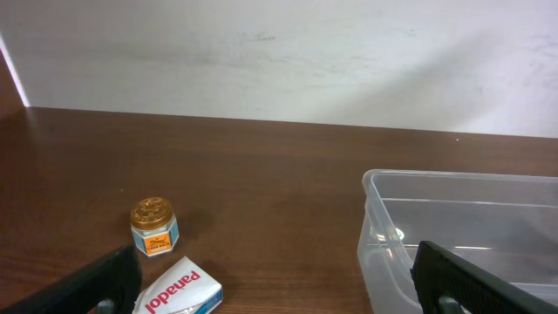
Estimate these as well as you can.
sideways move to the small gold-lidded jar: 12.1 cm left.
the small gold-lidded jar distance from viewpoint: 27.2 cm.
